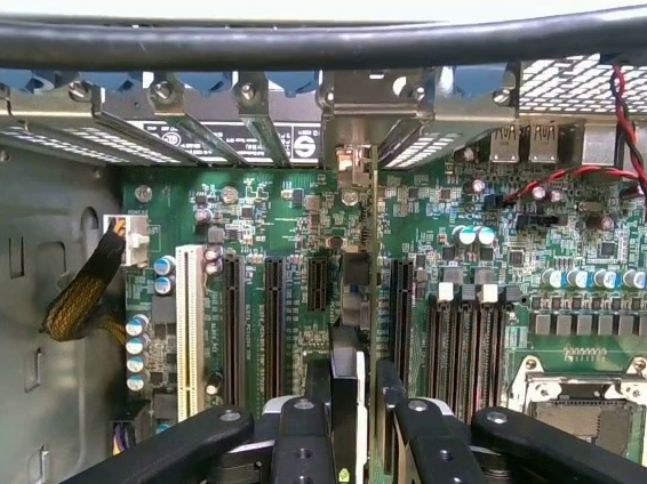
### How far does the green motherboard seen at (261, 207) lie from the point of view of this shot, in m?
Somewhere near 0.221 m.

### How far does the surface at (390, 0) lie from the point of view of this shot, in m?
Somewhere near 0.067 m.

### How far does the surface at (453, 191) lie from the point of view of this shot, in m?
Somewhere near 0.222 m.

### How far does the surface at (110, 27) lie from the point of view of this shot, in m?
Somewhere near 0.071 m.

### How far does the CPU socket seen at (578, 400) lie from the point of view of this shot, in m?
Somewhere near 0.225 m.

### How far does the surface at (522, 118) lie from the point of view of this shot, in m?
Somewhere near 0.190 m.

